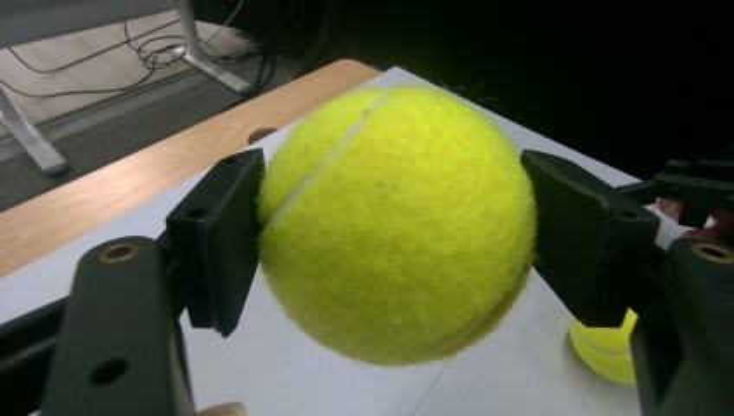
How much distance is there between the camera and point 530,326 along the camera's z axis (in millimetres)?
309

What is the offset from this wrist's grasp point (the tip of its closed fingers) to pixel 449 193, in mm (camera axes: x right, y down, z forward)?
(13, 1, -28)

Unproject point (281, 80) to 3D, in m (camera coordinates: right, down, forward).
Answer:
(-0.419, -0.624, 1.835)

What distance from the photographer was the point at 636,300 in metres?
0.079

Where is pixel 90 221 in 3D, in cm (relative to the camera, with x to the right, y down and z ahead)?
(-26.5, 1.2, 35.8)

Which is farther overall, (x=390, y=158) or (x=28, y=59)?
(x=28, y=59)

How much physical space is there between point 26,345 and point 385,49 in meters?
1.581

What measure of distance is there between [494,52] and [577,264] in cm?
121.8

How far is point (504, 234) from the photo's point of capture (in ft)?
0.275

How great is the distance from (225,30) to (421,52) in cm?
135.8

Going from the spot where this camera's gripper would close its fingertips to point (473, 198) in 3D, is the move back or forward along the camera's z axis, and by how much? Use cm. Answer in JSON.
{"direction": "back", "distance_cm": 2.7}

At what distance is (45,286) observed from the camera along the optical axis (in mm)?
283

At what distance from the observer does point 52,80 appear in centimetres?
166.0

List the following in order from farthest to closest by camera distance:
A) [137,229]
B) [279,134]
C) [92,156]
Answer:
[92,156]
[279,134]
[137,229]

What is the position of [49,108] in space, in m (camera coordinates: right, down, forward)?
(-1.302, -0.410, 1.527)

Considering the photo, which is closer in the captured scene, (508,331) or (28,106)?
(508,331)

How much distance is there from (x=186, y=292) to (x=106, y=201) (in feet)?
1.220

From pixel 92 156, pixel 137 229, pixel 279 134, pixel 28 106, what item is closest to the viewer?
pixel 137 229

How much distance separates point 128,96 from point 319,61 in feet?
2.838

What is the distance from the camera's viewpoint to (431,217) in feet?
0.256

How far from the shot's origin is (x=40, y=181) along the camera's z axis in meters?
1.250

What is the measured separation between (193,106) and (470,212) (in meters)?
1.804

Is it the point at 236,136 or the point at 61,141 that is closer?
the point at 236,136

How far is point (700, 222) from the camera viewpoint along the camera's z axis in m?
0.316

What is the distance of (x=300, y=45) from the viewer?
174.3cm

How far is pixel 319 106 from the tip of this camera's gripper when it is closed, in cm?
45.9

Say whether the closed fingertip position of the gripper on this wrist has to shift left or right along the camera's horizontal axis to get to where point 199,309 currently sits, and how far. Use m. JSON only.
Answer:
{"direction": "left", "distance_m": 0.042}
